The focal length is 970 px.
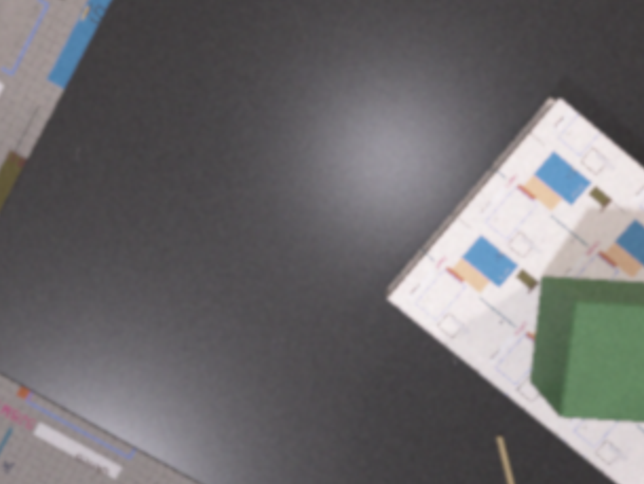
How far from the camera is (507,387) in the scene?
0.487m

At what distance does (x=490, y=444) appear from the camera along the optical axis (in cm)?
50.9

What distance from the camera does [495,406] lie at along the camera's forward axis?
506 mm

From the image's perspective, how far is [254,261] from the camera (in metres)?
0.487

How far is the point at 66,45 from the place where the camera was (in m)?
1.213

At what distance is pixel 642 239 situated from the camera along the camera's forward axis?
47.7 cm

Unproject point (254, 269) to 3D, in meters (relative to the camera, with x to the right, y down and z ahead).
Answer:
(-0.034, 0.014, 0.488)

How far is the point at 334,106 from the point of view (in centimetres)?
47.6

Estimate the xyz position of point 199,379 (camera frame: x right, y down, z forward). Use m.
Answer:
(-0.063, 0.071, 0.496)

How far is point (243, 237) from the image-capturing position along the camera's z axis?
485 millimetres
